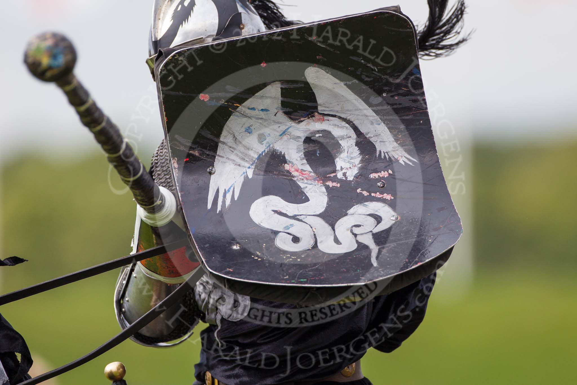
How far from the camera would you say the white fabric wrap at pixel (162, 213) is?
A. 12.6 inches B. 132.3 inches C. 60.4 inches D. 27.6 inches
C
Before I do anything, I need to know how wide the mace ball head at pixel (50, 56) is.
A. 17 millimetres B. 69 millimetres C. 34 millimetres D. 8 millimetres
B
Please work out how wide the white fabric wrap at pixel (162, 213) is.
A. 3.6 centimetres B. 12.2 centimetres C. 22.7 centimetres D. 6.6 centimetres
D
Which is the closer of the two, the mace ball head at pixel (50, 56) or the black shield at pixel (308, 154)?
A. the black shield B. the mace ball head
B
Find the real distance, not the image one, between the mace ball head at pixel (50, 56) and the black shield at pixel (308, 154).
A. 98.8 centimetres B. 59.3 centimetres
B
